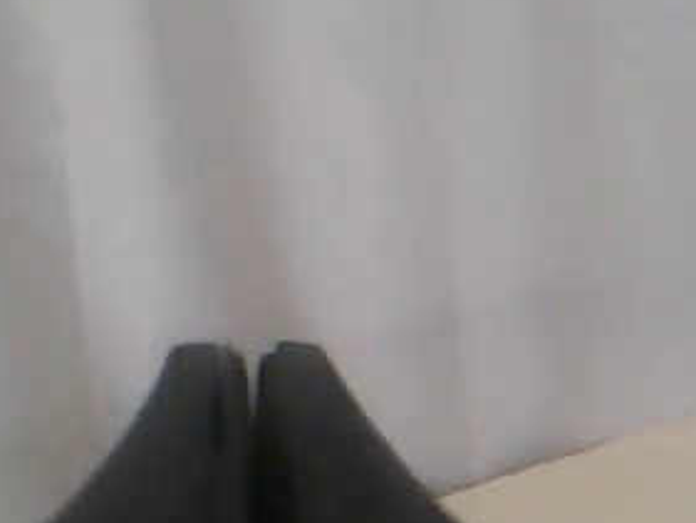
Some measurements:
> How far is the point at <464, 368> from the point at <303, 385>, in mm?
It's about 705 mm.
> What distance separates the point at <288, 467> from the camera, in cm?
About 9.2 cm from the camera.
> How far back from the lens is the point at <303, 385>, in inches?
Looks like 4.2 in.
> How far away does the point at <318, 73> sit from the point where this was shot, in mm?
That's 703 mm.
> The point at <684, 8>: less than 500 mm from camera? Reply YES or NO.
NO
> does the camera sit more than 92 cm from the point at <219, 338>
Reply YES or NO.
NO
